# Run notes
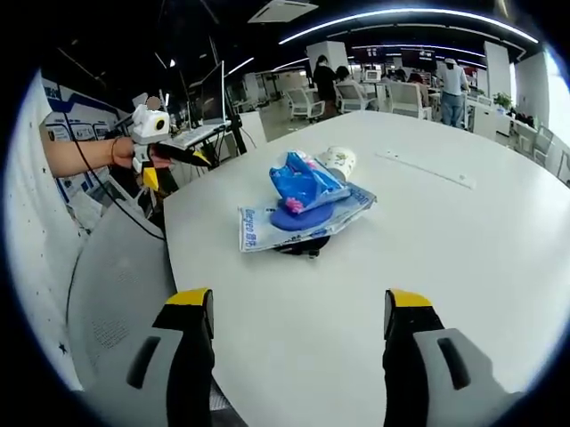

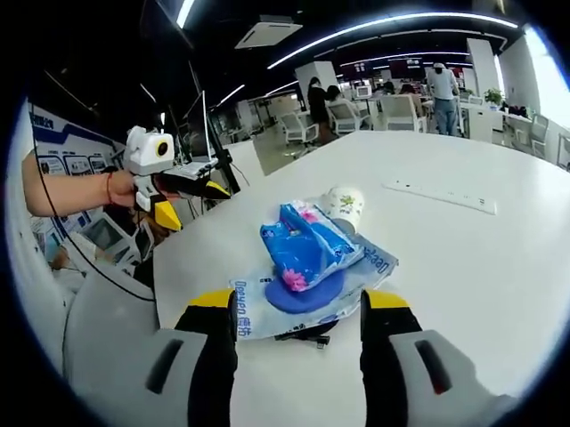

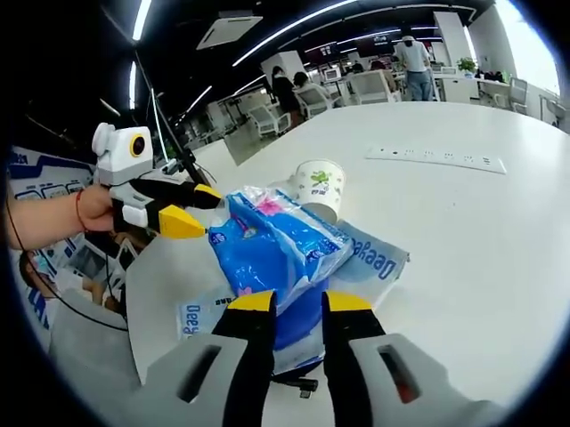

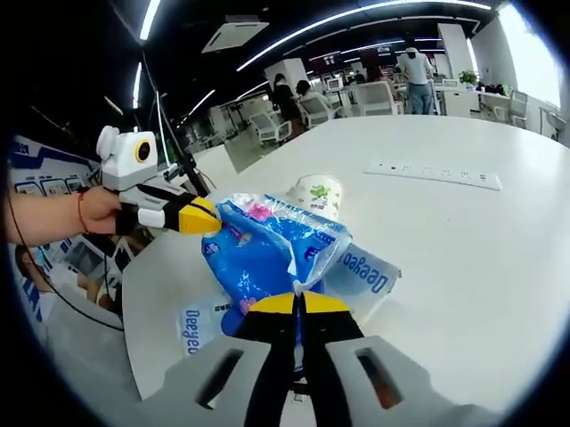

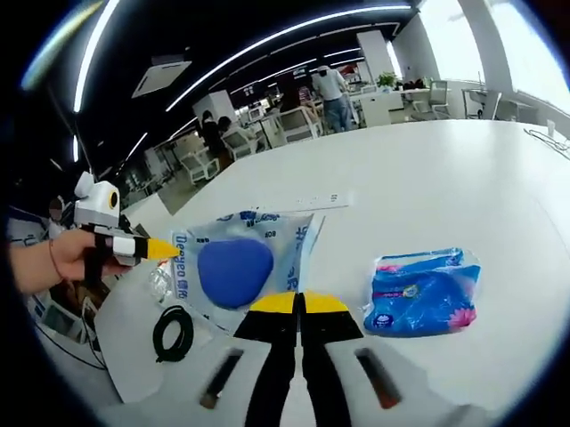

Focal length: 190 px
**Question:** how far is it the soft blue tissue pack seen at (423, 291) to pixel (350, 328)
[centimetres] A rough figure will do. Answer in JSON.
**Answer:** {"answer_cm": 14}

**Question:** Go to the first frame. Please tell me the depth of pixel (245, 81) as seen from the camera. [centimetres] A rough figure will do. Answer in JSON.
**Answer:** {"answer_cm": 435}

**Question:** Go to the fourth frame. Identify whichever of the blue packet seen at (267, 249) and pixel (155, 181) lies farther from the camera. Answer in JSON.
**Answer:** {"answer": "pixel (155, 181)"}

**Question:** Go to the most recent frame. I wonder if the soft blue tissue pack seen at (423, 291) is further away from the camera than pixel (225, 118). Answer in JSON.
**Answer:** {"answer": false}

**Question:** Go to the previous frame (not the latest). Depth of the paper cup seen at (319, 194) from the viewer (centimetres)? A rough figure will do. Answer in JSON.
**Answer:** {"answer_cm": 24}

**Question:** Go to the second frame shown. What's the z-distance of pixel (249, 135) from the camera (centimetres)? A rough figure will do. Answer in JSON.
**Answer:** {"answer_cm": 510}

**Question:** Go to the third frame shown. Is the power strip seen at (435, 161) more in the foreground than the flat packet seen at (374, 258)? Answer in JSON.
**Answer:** {"answer": false}

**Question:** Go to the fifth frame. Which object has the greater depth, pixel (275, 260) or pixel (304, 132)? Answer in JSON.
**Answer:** {"answer": "pixel (304, 132)"}

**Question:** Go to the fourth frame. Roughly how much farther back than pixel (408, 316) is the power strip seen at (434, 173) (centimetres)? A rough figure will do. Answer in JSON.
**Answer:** {"answer_cm": 15}

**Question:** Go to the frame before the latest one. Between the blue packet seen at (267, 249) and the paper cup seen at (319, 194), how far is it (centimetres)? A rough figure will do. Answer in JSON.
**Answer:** {"answer_cm": 12}

